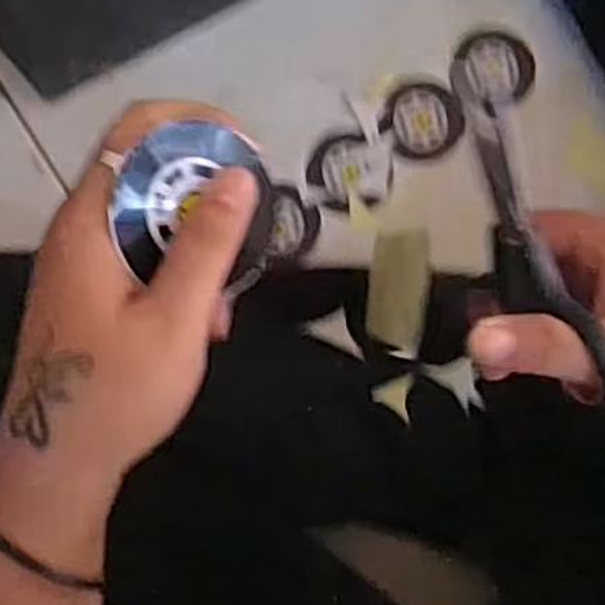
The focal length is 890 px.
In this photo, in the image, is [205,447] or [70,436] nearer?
[70,436]

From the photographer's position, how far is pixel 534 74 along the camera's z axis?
1.792 feet

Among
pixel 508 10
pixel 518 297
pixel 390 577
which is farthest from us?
pixel 508 10

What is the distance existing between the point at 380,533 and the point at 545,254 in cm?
25.8

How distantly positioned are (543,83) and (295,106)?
0.153 m

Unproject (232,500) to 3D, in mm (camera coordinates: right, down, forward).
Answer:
(-39, 112, 498)

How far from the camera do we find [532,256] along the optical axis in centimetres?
28.2

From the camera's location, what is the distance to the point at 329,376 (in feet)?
1.655

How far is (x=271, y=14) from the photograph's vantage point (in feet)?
1.805

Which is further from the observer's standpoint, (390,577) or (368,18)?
(368,18)

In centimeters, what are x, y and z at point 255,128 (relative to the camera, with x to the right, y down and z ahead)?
(-2.8, -10.6, 54.8)

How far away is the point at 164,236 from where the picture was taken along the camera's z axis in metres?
0.269

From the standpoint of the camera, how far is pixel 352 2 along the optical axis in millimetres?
548

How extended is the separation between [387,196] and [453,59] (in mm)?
94

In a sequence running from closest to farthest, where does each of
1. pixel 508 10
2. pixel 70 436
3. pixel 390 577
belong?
1. pixel 70 436
2. pixel 390 577
3. pixel 508 10

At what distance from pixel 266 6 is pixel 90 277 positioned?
344 mm

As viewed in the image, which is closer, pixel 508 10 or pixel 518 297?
pixel 518 297

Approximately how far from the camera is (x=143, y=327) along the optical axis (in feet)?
0.821

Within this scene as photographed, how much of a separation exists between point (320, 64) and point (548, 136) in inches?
5.84

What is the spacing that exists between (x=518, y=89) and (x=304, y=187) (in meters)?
0.147

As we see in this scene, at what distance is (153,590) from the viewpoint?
47.7 centimetres

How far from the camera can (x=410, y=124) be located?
54.8 centimetres

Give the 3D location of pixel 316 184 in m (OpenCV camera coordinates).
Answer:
(0.009, -0.072, 0.545)
